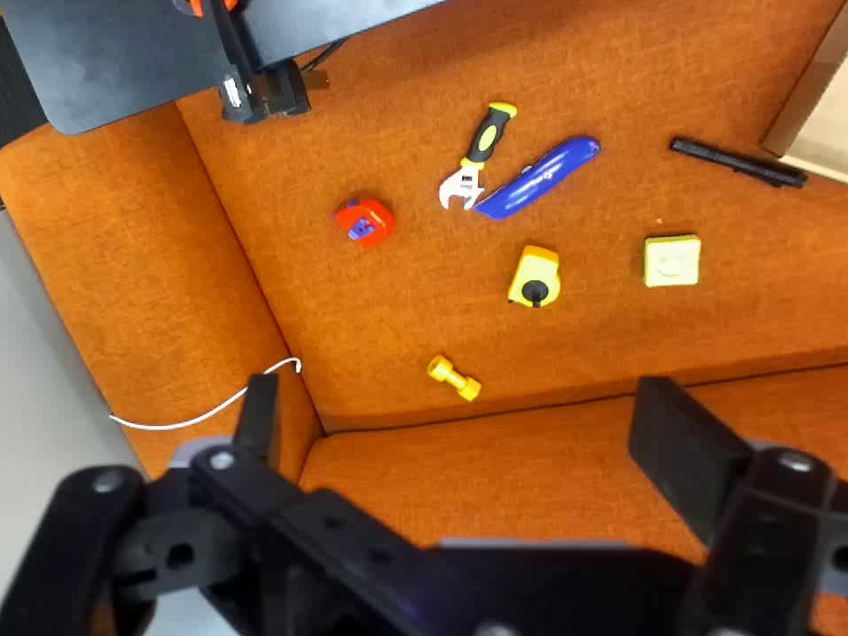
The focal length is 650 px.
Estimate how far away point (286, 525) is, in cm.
9.1
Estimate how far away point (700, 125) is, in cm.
61.0
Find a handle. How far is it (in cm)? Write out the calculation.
Location: (503, 111)
Endpoints: (475, 167), (505, 103)
Apparent size = sqrt((505 - 475)^2 + (167 - 103)^2) = 71 px
Physical size: about 6.7 cm
Depth = focal length * physical size / apparent size = 650 * 6.7 / 71 = 61.3 cm
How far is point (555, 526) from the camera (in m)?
0.645
